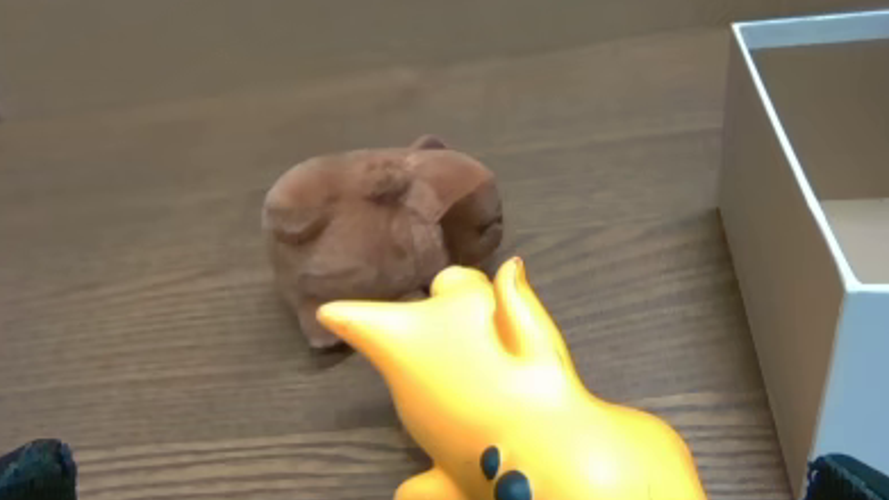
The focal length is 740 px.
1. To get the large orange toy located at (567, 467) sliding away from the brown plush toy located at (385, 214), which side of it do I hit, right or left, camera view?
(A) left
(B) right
(A)
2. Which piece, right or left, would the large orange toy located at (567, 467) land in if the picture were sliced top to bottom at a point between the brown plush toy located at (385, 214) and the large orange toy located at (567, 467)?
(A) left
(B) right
(B)
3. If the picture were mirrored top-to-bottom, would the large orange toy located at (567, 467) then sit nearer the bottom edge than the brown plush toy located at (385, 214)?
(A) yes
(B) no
(B)
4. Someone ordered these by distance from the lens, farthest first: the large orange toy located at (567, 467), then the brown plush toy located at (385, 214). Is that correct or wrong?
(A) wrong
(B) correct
(A)
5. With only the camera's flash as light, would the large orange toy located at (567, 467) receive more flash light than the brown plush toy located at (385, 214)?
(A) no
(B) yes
(B)
